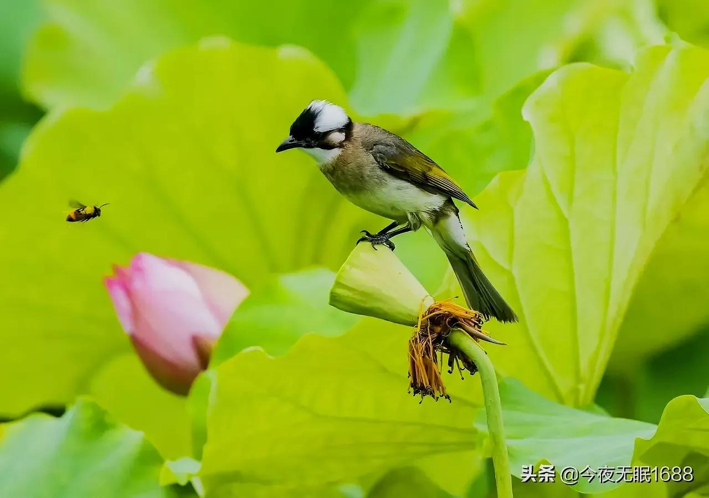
Depth of the young lotus pod @ x=407, y=307 from the viewer? Answer in millimeters. -> The distance between the camera and the young lotus pod @ x=407, y=307 comes out to 705 mm.
Tell me the distance between the camera and the bird @ x=395, y=191. Answer in millimeters. -> From where the picture was taken, the bird @ x=395, y=191 is about 814 mm away.
How far would I have to move to get from the young lotus pod @ x=407, y=307 to the spot at x=559, y=139 in a straight line? Answer in millimeters. -> Straight-line distance, the young lotus pod @ x=407, y=307 to the spot at x=559, y=139: 277 mm.
